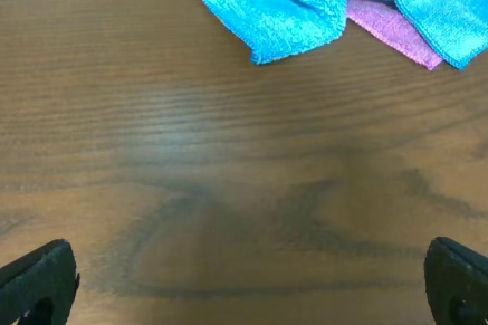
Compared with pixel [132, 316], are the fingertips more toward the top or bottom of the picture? Top
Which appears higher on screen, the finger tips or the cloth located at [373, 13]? The cloth located at [373, 13]
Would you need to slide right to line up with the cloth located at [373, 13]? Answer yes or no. Yes
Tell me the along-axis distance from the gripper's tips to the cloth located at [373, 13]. 214 millimetres
